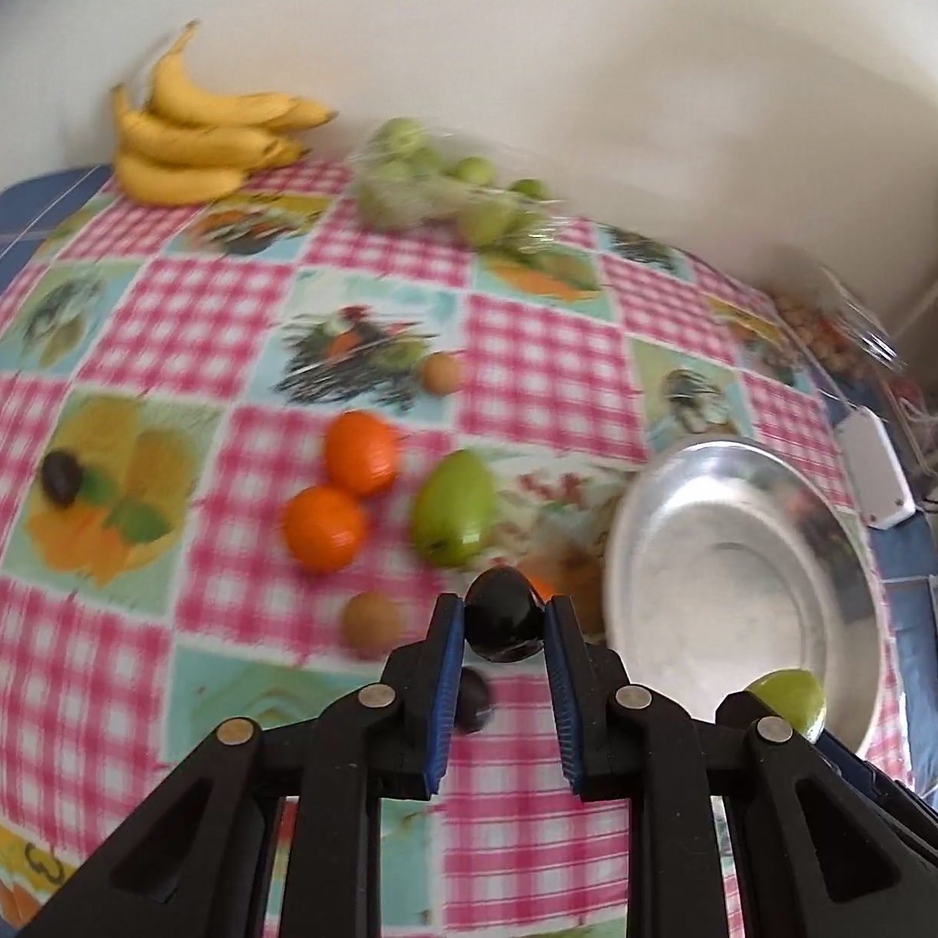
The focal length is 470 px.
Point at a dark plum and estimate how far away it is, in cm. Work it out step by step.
Position in the image: (501, 613)
Endpoints: (504, 566), (504, 662)
Size in the image = 662 - 566 = 96 px
True size: about 2.8 cm
Depth = focal length * true size / size in the image = 470 * 2.8 / 96 = 13.7 cm
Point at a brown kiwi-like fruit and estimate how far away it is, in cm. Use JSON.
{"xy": [372, 620], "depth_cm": 17.5}
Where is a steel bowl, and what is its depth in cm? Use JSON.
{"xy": [725, 595], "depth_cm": 25.4}
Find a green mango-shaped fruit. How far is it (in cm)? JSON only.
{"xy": [453, 508], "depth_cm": 19.6}
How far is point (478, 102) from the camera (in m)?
0.34
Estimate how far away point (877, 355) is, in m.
0.40
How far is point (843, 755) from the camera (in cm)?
12.4
